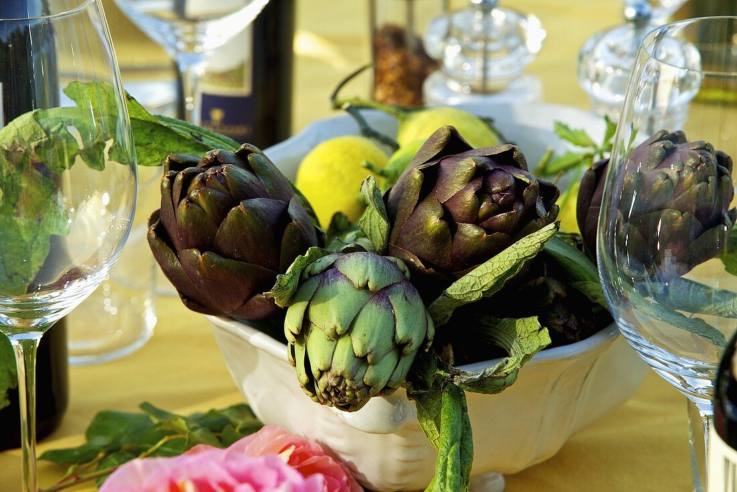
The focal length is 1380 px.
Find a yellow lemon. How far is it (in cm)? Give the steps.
Location: (442, 118)
Opposite edges: (399, 123), (493, 132)
Apparent size = sqrt((493 - 399)^2 + (132 - 123)^2) = 94 px
Actual size: about 5.8 cm
Depth = focal length * actual size / apparent size = 1380 * 5.8 / 94 = 85.1 cm
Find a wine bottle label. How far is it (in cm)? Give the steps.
Location: (230, 89)
Opposite edges: (228, 135), (238, 35)
Apparent size = sqrt((238 - 228)^2 + (135 - 35)^2) = 100 px
Actual size: about 9.0 cm
Depth = focal length * actual size / apparent size = 1380 * 9.0 / 100 = 124.2 cm
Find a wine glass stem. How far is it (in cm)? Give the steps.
Location: (191, 83)
Opposite edges: (189, 53), (193, 124)
Apparent size = sqrt((193 - 189)^2 + (124 - 53)^2) = 71 px
Actual size: about 5.4 cm
Depth = focal length * actual size / apparent size = 1380 * 5.4 / 71 = 105.0 cm
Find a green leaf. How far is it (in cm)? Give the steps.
Location: (489, 275)
Opposite edges: (432, 316), (557, 226)
Apparent size = sqrt((557 - 432)^2 + (316 - 226)^2) = 154 px
Actual size: about 7.1 cm
Depth = focal length * actual size / apparent size = 1380 * 7.1 / 154 = 63.6 cm
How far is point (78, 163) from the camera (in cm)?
66.4
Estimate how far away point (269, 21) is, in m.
1.230
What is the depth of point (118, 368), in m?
0.899
